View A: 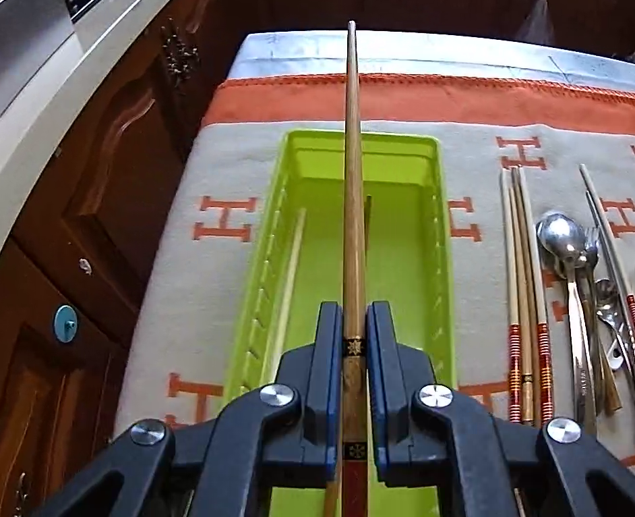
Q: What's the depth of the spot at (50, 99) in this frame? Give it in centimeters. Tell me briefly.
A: Roughly 27.9 cm from the viewpoint.
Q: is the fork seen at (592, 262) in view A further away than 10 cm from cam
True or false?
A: true
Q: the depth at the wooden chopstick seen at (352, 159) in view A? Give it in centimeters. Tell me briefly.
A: About 16.1 cm from the camera.
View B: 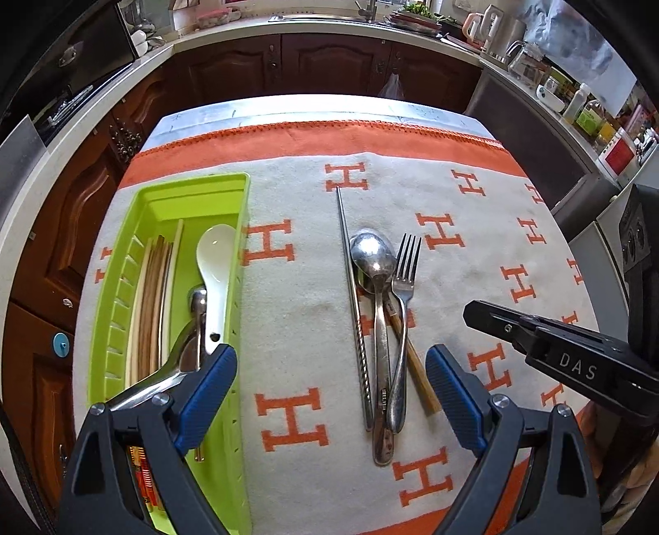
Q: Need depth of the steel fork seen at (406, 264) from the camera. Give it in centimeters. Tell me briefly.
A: That's 21.8 cm.
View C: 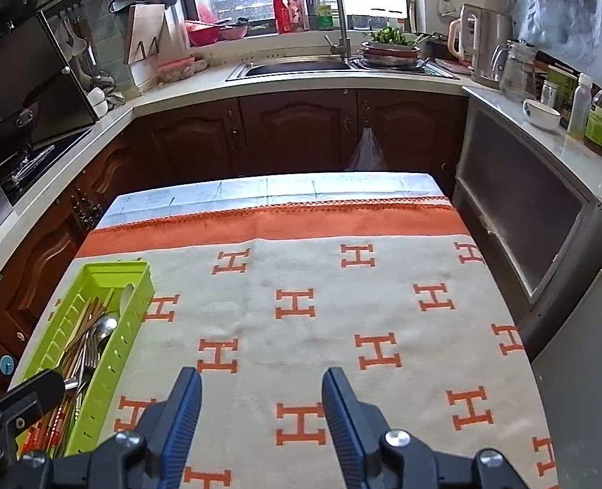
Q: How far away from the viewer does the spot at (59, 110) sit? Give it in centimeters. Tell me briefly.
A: About 78.5 cm.
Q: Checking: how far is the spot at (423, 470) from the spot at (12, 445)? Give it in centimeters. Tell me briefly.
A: About 13.1 cm apart.
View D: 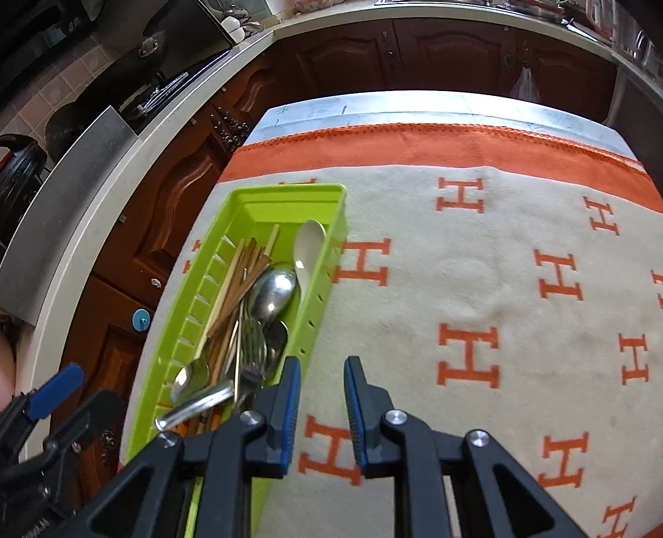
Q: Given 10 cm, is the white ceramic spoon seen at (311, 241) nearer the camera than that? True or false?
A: false
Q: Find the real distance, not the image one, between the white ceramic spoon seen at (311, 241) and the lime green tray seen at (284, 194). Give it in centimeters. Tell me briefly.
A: They're about 5.2 cm apart.
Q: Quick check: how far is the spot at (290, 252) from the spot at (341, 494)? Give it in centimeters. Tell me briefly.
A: roughly 20.3 cm
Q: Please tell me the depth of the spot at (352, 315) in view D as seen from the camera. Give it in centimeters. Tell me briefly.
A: 20.7 cm or so.
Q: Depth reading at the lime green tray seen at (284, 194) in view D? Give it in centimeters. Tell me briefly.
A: Its depth is about 23.8 cm.
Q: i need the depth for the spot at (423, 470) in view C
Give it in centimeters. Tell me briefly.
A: 6.2 cm.
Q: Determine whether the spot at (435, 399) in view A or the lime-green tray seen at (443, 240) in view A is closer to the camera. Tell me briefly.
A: Looks like the spot at (435, 399) in view A.
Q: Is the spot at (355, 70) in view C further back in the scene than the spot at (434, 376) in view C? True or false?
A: true
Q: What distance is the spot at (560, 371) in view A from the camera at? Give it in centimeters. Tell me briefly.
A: Roughly 23.4 cm from the viewpoint.
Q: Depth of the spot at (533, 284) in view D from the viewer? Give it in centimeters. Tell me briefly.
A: The depth is 17.8 cm.
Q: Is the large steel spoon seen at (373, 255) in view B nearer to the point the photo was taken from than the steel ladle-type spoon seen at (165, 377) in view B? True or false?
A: false
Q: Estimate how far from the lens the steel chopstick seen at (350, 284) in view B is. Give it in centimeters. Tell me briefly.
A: I'd estimate 20.5 cm.
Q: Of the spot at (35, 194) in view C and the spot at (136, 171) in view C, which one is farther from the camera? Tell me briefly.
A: Looks like the spot at (136, 171) in view C.
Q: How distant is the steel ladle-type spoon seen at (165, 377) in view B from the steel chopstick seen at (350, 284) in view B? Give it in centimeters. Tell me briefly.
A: Around 16.2 cm.
